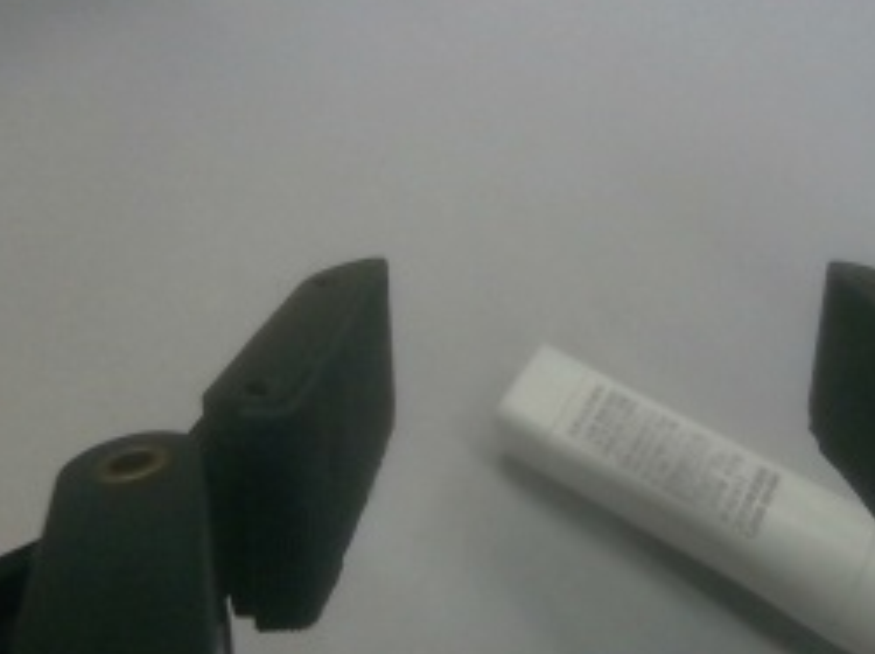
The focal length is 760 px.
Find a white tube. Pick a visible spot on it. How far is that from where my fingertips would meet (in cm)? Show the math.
Where the fingertips would meet: pixel (598, 303), depth ~ 11.2 cm
White tube: pixel (754, 519), depth ~ 13.2 cm
Ahead = object depth - fingertip depth = 13.2 - 11.2 = 2.0 cm
Right of the fingertips ~ 2.9 cm
Down from the fingertips ~ 3.9 cm
Distance = sqrt(ahead**2 + right**2 + down**2) = sqrt(2.0**2 + 2.9**2 + 3.9**2) = 5.3 cm
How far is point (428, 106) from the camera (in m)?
0.222
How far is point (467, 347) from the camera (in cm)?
17.7
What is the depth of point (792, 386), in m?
0.171
